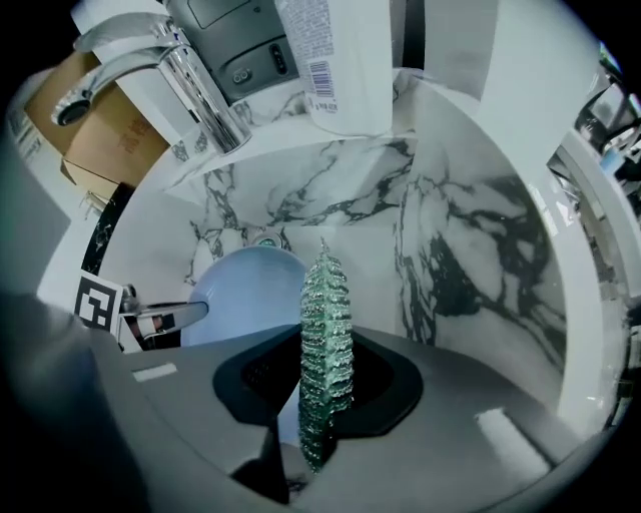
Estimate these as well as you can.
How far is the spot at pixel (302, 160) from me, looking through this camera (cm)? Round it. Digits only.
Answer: 13
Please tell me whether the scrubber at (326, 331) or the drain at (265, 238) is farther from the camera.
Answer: drain
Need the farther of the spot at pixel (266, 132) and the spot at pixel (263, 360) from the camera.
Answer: spot at pixel (266, 132)
